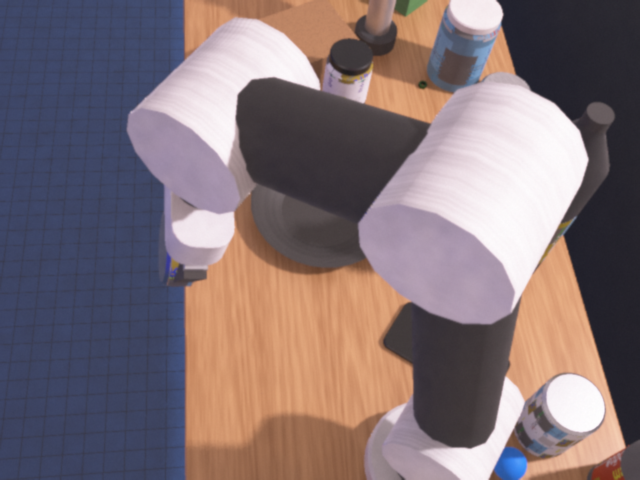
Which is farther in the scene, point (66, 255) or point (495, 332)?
point (66, 255)

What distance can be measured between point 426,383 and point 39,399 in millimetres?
1451

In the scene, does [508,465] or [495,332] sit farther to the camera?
[508,465]

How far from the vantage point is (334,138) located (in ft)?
1.588

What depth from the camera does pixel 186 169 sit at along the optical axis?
55.8 cm

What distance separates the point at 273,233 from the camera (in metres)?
1.017

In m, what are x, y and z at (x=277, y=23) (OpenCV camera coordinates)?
(-0.064, -0.325, 1.108)

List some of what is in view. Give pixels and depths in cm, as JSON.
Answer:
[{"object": "can", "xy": [560, 415], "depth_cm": 82.5}, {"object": "ball", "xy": [511, 464], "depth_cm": 86.5}]

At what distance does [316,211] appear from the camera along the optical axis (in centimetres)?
105.5

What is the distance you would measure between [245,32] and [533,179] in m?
0.253

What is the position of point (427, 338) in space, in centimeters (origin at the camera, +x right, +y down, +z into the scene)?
(8.1, 7.5, 55.9)

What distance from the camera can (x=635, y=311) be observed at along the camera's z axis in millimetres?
1334

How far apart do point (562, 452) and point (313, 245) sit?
41.4cm

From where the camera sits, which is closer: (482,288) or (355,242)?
(482,288)

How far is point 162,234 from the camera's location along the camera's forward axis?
0.802 meters

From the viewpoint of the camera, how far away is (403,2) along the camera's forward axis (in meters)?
1.258

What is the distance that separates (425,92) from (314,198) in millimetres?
739

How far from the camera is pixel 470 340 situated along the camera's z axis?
533 millimetres
